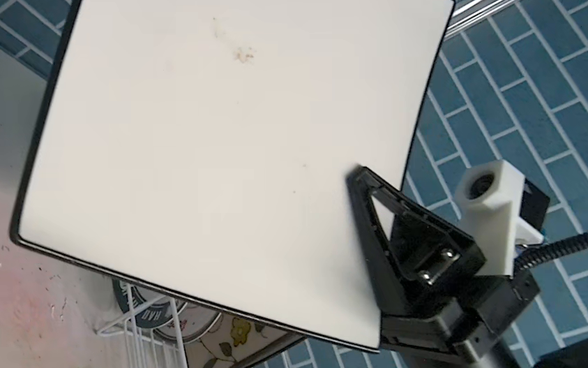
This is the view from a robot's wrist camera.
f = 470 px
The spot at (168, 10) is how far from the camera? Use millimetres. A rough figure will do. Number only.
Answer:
213
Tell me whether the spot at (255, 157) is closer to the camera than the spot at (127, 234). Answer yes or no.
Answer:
No.
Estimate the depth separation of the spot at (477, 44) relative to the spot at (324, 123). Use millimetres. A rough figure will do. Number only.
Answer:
614
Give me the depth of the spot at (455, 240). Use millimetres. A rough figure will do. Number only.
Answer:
287
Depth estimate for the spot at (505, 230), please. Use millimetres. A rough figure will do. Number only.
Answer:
302
